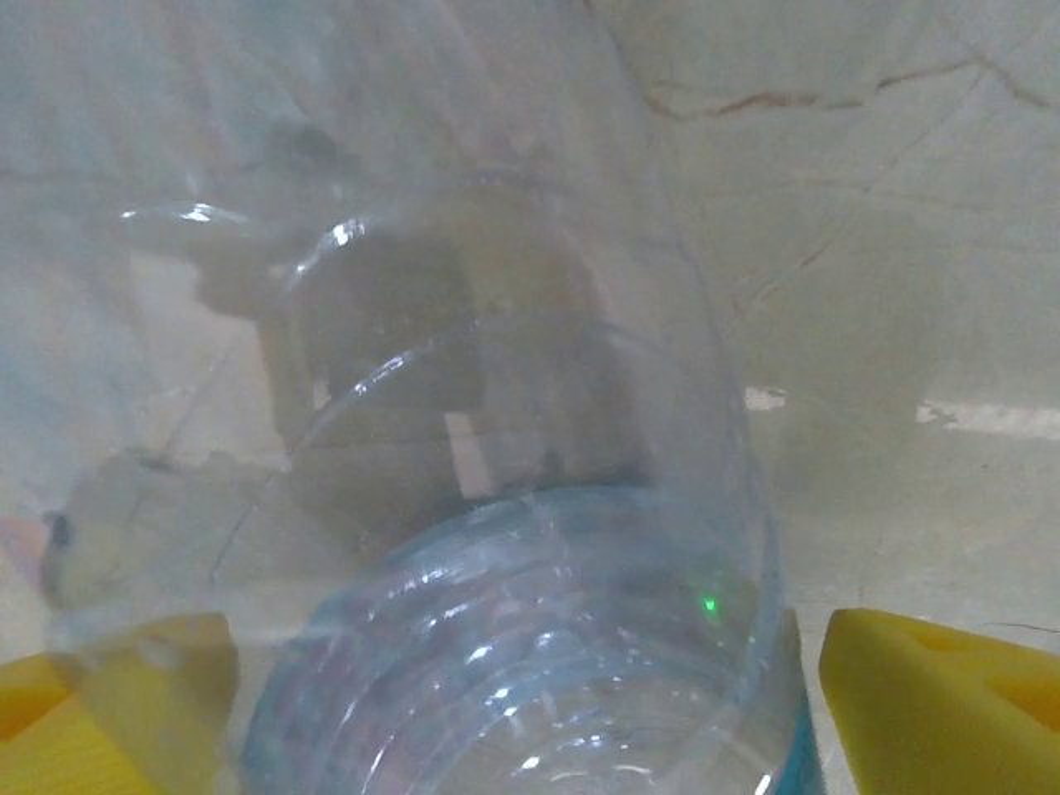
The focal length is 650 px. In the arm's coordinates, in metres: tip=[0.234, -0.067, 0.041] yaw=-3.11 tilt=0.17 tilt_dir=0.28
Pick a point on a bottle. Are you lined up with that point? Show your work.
Bottle: at (418, 429)
Spot straight below the gripper: (546, 543)
Offset right in the image ≈ -0.022 m
Offset up in the image ≈ 0.019 m
Image right, in the arm's axes = (cos(yaw), sin(yaw)) = (cos(-3.11), sin(-3.11)) = (-1.000, -0.032)
Image up, in the arm's axes = (-sin(yaw), cos(yaw)) = (0.032, -1.000)
Move = offset right * image right + offset up * image up = -0.022 * (-1.000, -0.032) + 0.019 * (0.032, -1.000) = (0.023, -0.018) m
Target = tip + move = (0.234, -0.067) + (0.023, -0.018) = (0.257, -0.085) m
Distance to move = sqrt(0.023^2 + (-0.018)^2) = 0.029 m
Lined up (within 0.02 m)? 0.029 >= 0.02, so no
